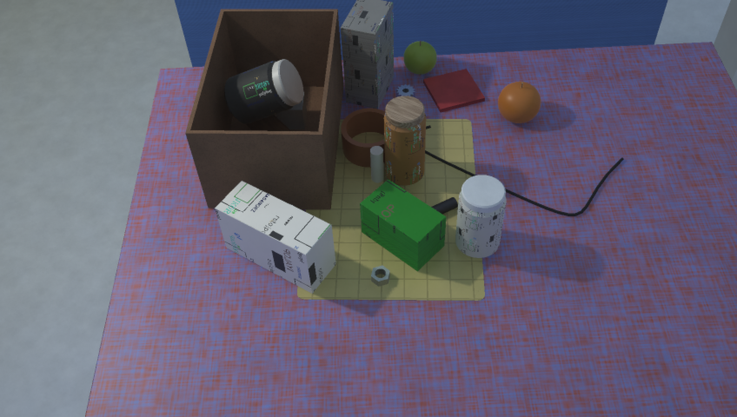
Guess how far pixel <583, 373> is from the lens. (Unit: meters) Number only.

1.03

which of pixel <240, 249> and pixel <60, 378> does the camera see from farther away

pixel <60, 378>

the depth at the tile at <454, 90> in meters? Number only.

1.39

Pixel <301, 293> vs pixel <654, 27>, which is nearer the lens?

pixel <301, 293>

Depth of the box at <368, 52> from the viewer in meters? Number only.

1.29

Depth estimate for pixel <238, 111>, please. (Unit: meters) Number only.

1.25

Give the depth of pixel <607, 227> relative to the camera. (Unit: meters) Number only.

1.19

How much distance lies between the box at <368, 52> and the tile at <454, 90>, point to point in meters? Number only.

0.19

